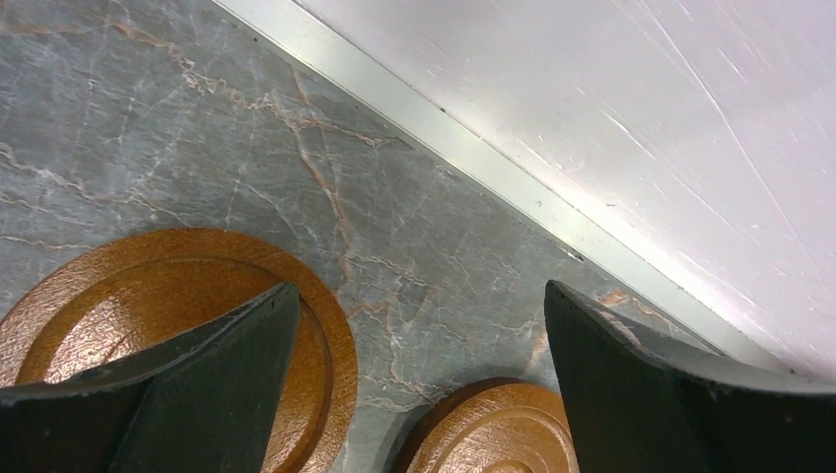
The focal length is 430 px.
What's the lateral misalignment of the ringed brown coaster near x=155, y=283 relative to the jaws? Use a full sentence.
The left/right gap between the gripper fingers and the ringed brown coaster near x=155, y=283 measures 8.6 cm left.
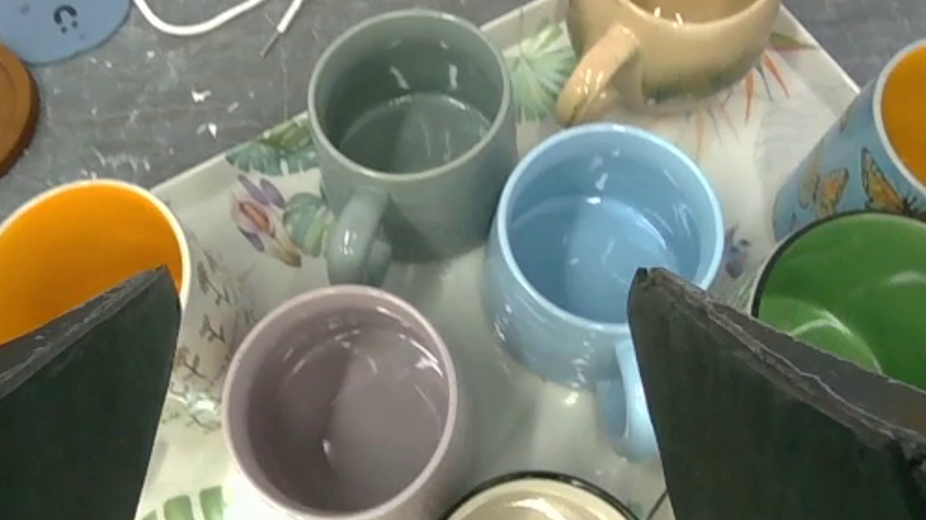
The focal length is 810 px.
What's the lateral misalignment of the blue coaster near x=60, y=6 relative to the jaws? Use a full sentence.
The left/right gap between the gripper fingers and the blue coaster near x=60, y=6 measures 21.9 cm left.
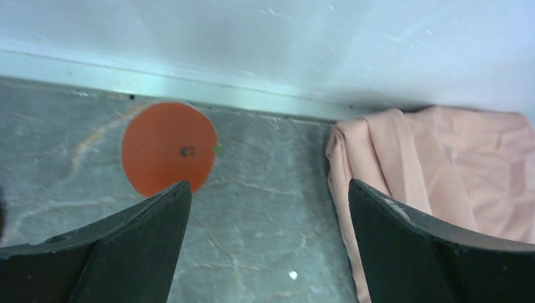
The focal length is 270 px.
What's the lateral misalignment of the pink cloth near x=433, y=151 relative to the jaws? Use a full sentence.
The left/right gap between the gripper fingers and the pink cloth near x=433, y=151 measures 16.4 cm right.
